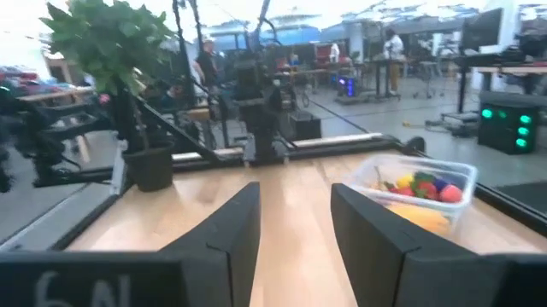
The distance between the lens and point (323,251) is 39.1 cm.
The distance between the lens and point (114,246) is 46.1 cm.
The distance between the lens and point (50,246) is 46.5 cm.
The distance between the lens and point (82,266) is 3.6 cm.
